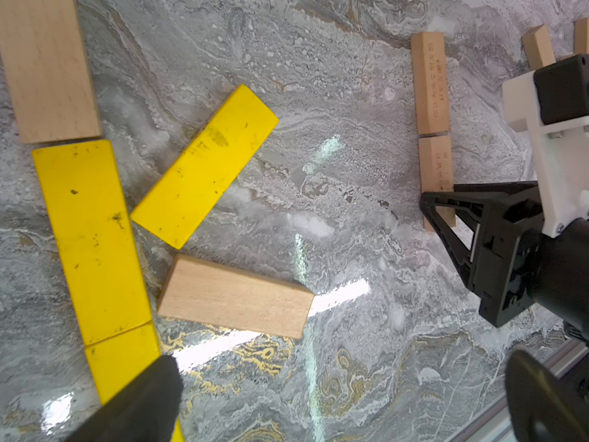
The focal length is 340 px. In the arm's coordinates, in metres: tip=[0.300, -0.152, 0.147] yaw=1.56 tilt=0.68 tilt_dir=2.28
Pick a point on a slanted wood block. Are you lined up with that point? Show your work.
Slanted wood block: pixel (237, 295)
Where the gripper would land if lowered vertically: (232, 255)
Error right in the picture ≈ 0.000 m
Error up in the picture ≈ -0.019 m
Picture right, in the arm's axes = (cos(yaw), sin(yaw)) = (cos(1.56), sin(1.56)) = (0.011, 1.000)
Picture up, in the arm's axes = (-sin(yaw), cos(yaw)) = (-1.000, 0.011)
Move = error right × picture right + error up × picture up = 0.000 × (0.011, 1.000) + (-0.019) × (-1.000, 0.011) = (0.019, 0.000) m
Goal = tip + move = (0.300, -0.152) + (0.019, 0.000) = (0.319, -0.152) m
Length of the move = √(0.019² + 0.000²) = 0.019 m
Lined up (within 0.02 m)? 0.019 < 0.02, so yes
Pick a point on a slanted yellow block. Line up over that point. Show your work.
Slanted yellow block: pixel (205, 165)
Where the gripper would land if lowered vertically: (232, 255)
Error right in the picture ≈ -0.017 m
Error up in the picture ≈ 0.053 m
Picture right, in the arm's axes = (cos(yaw), sin(yaw)) = (cos(1.56), sin(1.56)) = (0.011, 1.000)
Picture up, in the arm's axes = (-sin(yaw), cos(yaw)) = (-1.000, 0.011)
Move = error right × picture right + error up × picture up = -0.017 × (0.011, 1.000) + 0.053 × (-1.000, 0.011) = (-0.053, -0.016) m
Goal = tip + move = (0.300, -0.152) + (-0.053, -0.016) = (0.247, -0.168) m
Length of the move = √((-0.053)² + (-0.016)²) = 0.055 m
Already lined up (within 0.02 m)? 0.055 ≥ 0.02, so no
